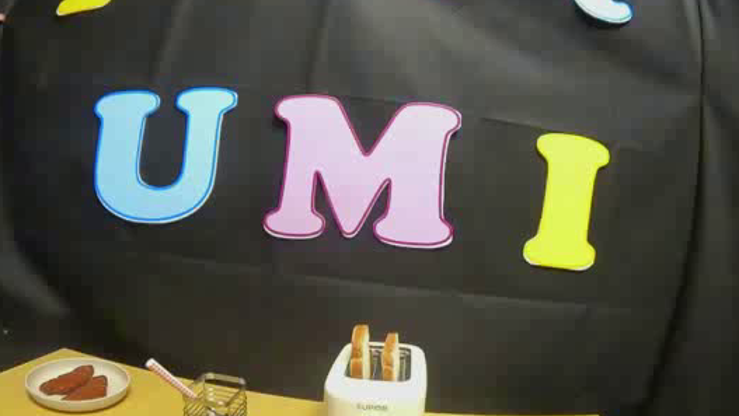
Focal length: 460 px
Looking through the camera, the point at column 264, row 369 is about 79.5 centimeters away.
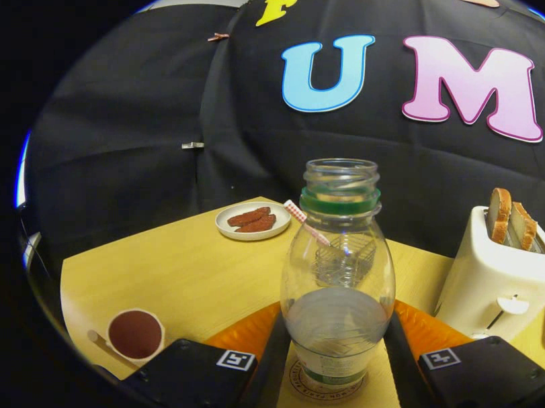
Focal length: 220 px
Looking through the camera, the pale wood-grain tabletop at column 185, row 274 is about 39.3 centimeters away.
